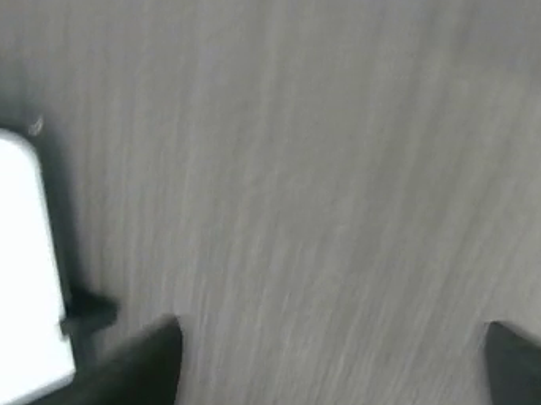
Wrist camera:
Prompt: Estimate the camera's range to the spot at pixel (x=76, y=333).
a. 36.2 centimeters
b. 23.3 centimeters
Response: a. 36.2 centimeters

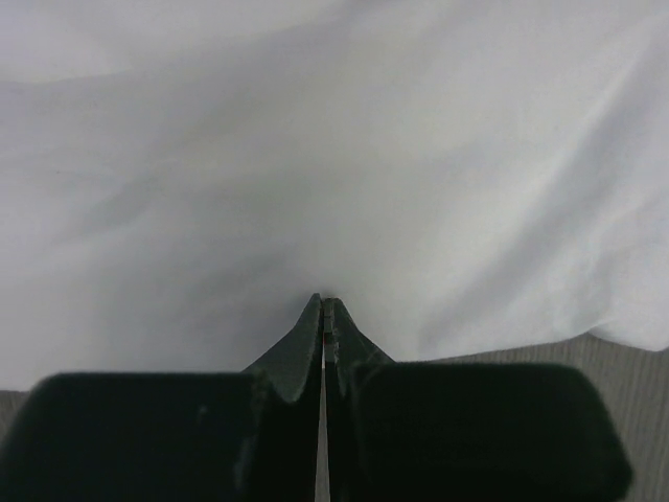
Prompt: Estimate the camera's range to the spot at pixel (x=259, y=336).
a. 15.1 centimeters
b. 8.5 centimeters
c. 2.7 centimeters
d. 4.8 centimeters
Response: a. 15.1 centimeters

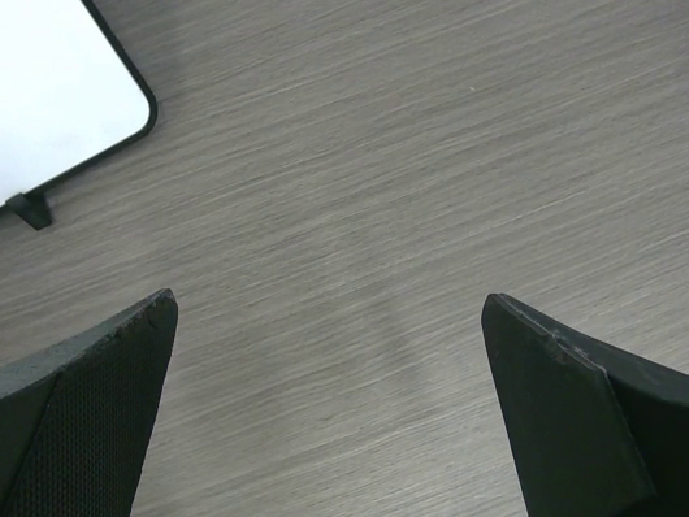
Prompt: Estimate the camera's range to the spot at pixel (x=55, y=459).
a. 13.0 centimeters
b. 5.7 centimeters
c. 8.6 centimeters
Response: c. 8.6 centimeters

